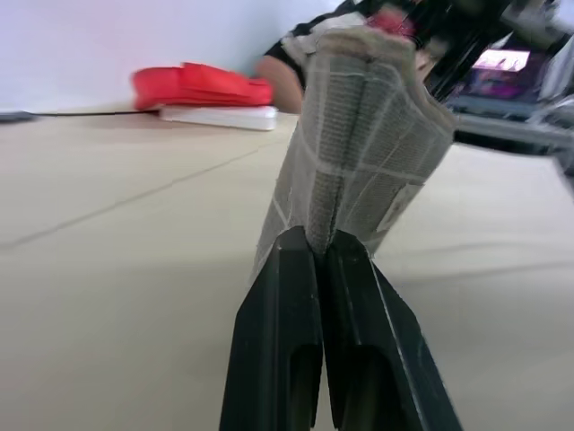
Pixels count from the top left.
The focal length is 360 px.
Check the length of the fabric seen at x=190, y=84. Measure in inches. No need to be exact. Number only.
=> 9
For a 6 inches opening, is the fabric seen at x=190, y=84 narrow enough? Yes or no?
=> Yes.
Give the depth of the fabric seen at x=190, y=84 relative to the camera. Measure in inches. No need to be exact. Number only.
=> 22
